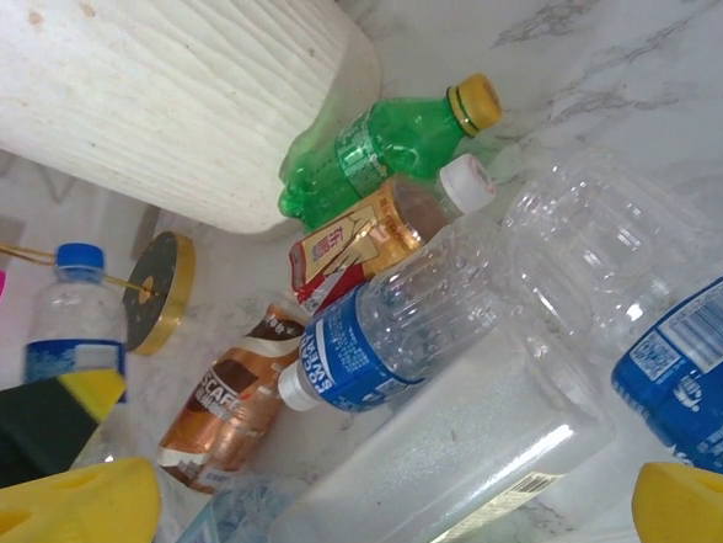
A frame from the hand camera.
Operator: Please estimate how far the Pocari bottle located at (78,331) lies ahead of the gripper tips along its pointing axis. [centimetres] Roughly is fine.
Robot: ~19 cm
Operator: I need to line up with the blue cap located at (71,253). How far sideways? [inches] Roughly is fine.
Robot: 9 in to the left
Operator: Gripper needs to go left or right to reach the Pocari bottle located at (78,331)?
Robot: Left
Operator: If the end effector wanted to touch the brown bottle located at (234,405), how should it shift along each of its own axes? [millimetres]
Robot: 109 mm to the left, 128 mm down, 194 mm forward
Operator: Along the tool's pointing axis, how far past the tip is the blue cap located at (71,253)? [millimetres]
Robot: ~238 mm
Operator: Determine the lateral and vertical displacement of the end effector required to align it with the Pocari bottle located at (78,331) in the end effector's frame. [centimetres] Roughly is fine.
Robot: 20 cm to the left, 7 cm down
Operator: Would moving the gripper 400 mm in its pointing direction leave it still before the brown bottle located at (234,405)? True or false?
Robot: False
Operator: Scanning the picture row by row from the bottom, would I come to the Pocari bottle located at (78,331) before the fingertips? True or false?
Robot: False
